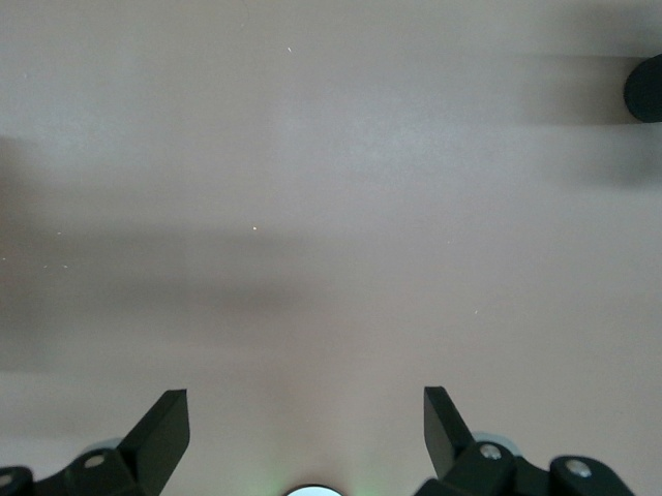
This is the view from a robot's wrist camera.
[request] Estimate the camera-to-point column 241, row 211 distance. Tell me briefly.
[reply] I'd estimate 0.634 metres.
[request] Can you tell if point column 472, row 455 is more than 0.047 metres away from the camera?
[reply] Yes
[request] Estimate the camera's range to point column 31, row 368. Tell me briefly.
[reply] Point column 31, row 368 sits about 0.679 metres away.
